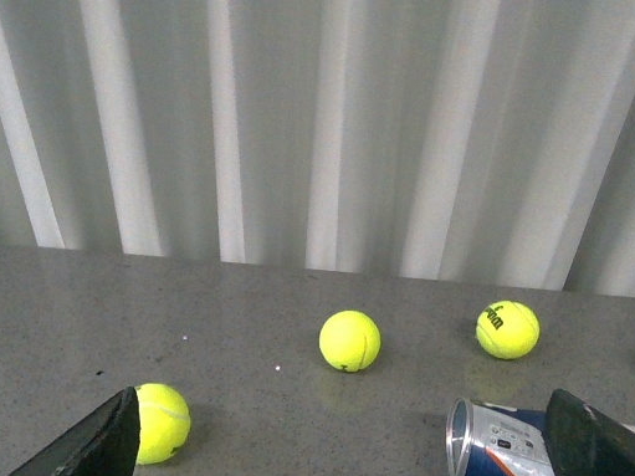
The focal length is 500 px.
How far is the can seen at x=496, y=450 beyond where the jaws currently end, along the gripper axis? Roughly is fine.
Still 210 mm.
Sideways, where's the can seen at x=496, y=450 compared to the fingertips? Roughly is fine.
That's 156 mm right.
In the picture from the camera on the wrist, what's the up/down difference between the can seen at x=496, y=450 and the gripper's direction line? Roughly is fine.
232 mm down in the wrist view.
